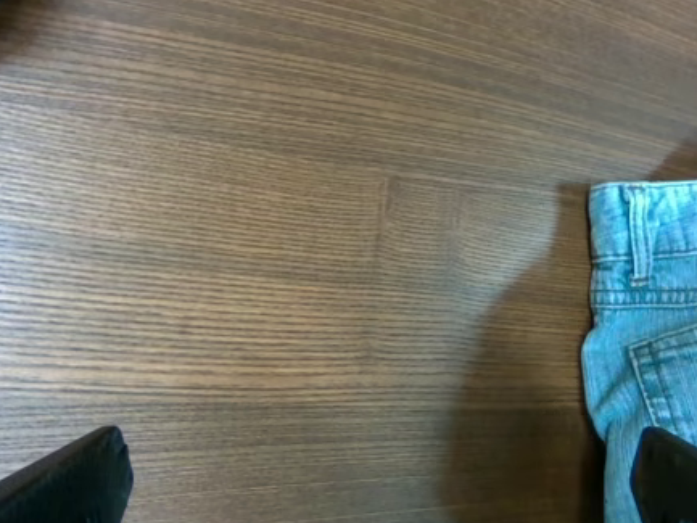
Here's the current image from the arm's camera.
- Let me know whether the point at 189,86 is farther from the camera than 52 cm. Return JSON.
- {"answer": false}
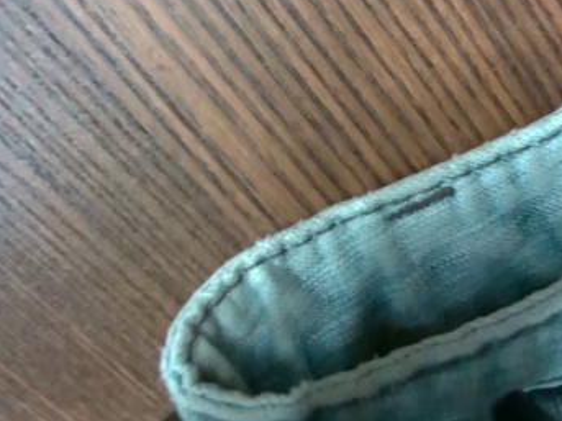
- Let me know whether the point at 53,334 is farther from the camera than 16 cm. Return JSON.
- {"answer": false}
